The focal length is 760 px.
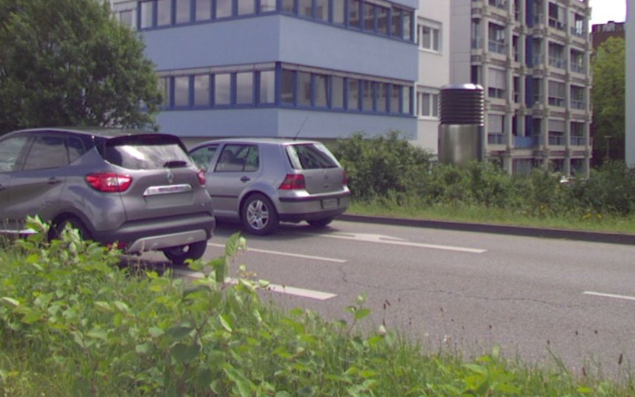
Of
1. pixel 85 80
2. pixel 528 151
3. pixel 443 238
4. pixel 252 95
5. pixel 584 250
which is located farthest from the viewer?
pixel 528 151

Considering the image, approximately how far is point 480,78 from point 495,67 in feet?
9.15

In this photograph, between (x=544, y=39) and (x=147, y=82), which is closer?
(x=147, y=82)

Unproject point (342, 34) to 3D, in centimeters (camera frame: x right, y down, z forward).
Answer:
(106, -705, 3315)

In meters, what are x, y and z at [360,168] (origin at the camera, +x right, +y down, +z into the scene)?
(0.59, -0.41, 10.66)

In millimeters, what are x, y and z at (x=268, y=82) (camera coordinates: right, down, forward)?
(-2299, -5253, 34997)

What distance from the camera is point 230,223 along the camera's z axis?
7.21 meters

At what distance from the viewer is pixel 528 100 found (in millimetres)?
68843

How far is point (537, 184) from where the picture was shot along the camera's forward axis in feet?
133

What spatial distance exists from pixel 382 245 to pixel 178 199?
4.15 meters

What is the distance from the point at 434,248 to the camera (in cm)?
1018

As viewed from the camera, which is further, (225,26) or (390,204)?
(225,26)

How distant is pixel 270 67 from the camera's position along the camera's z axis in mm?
29912

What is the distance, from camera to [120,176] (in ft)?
23.0

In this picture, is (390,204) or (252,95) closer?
(390,204)

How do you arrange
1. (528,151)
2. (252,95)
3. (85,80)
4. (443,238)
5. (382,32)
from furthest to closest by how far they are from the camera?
(528,151) > (382,32) > (252,95) > (85,80) > (443,238)

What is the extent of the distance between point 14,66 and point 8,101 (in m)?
1.30

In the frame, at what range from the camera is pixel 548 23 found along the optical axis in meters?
71.7

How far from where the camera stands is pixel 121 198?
6864 millimetres

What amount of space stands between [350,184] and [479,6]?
50.3m

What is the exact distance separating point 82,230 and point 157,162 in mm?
1089

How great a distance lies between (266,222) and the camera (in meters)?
7.61

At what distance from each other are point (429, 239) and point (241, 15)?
2869 cm
